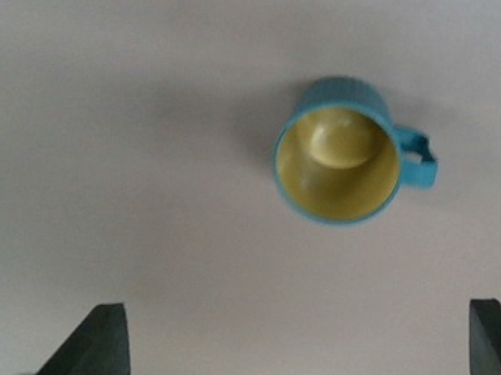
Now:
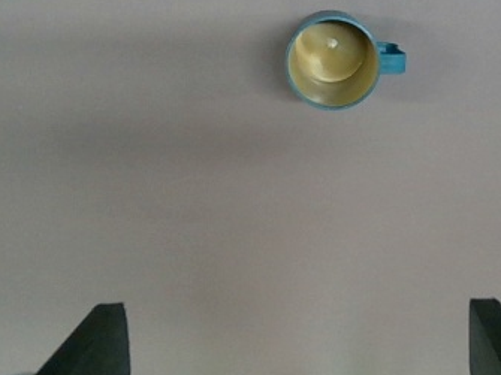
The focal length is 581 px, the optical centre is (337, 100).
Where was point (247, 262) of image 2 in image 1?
[197, 362]
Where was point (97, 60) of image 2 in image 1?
[47, 90]
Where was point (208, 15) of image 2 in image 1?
[193, 58]
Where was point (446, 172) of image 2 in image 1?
[463, 299]
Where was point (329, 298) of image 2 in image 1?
out of view
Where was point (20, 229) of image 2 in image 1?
out of view
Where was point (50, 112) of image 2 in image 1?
out of view
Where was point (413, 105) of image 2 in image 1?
[436, 211]
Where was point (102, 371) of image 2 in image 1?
on the gripper
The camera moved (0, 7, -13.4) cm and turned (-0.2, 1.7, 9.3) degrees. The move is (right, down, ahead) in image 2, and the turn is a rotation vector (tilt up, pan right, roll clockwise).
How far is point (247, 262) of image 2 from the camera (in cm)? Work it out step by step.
In image 1: (197, 362)
Lens distortion: small
Corrected for the turn = (197, 362) rotated by (0.2, -1.7, -9.3) degrees = (223, 382)
Disparity in y = 382 - 262 = 120 px
Pixels from centre = 382 - 100 = 282 px
Depth = (focal length * move down - pixels from centre * move ahead) / disparity = (581 * 7 - 282 * (-13.4)) / 120 = (4067 - (-3778.8)) / 120 = 7845.8 / 120 = 65.4 cm
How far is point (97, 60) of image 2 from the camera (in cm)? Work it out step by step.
In image 1: (47, 90)
Lens distortion: small
Corrected for the turn = (47, 90) rotated by (0.2, -1.7, -9.3) degrees = (27, 137)
Disparity in y = 137 - 60 = 77 px
Pixels from centre = 137 - 100 = 37 px
Depth = (focal length * move down - pixels from centre * move ahead) / disparity = (581 * 7 - 37 * (-13.4)) / 77 = (4067 - (-495.8)) / 77 = 4562.8 / 77 = 59.3 cm
